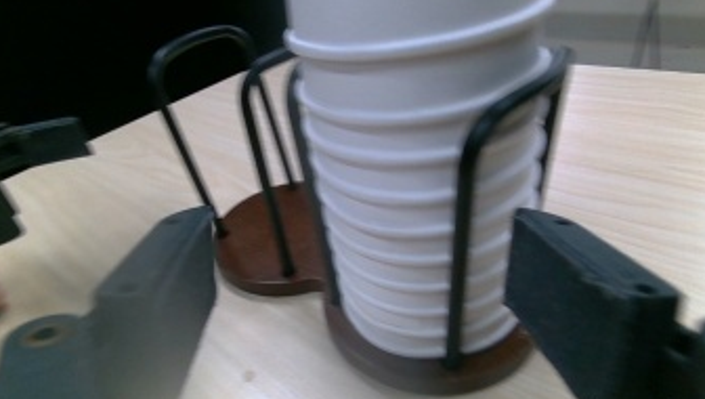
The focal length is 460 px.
How far away does point (204,164) sit from the point where this was shot?
A: 0.876 m B: 0.408 m C: 0.190 m
Answer:
B
Could you check which is nearer to the camera, the holder located at (422,366) or point (250,246)?
A: the holder located at (422,366) B: point (250,246)
Answer:
A
Please tell me the depth of point (538,311) as seen from the camera.
A: 0.092 m B: 0.032 m C: 0.155 m D: 0.055 m
Answer:
A
What's the camera's distance to point (336,229)?
A: 0.183 m B: 0.366 m
Answer:
A
